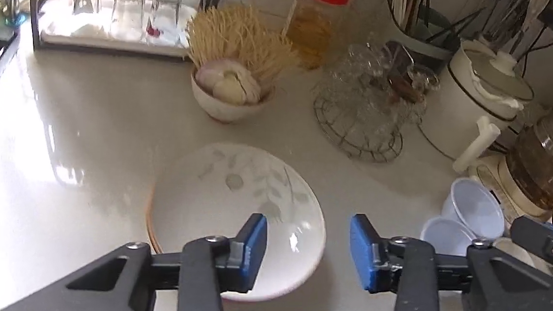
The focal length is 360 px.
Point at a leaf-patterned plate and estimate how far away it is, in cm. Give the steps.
Position in the image: (238, 203)
Edge pixels: (167, 165), (313, 273)
Apparent span = √((313 - 167)² + (273 - 165)²) = 182 px
Real span ≈ 18.7 cm
Distance from the camera = focal length · real span / apparent span = 360 · 18.7 / 182 = 37.0 cm
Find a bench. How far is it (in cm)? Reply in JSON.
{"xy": [68, 173], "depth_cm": 35.0}
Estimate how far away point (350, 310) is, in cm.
38.1
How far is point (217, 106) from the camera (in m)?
0.444
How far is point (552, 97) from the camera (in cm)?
102.1
